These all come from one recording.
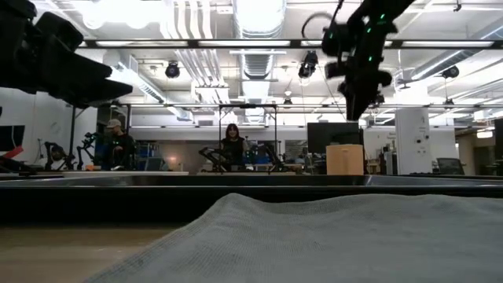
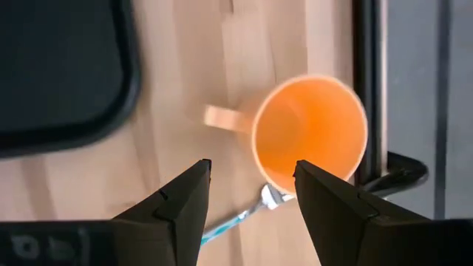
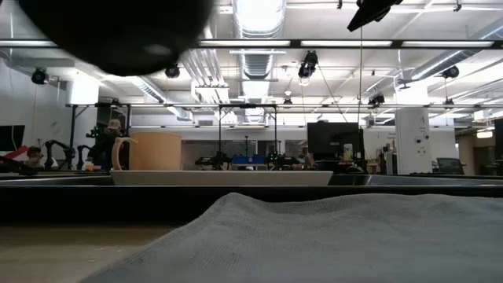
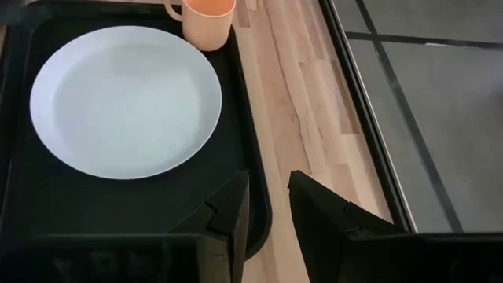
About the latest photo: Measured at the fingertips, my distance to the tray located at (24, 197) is 37 centimeters.
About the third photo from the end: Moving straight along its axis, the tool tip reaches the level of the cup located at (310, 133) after 13 centimeters.
